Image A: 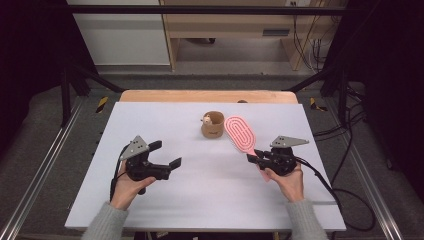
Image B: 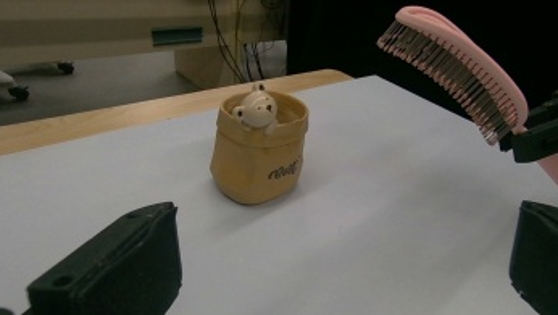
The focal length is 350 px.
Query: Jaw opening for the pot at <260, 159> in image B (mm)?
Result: It measures about 73mm.
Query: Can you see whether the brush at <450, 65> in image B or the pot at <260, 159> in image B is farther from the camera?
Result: The pot is farther.
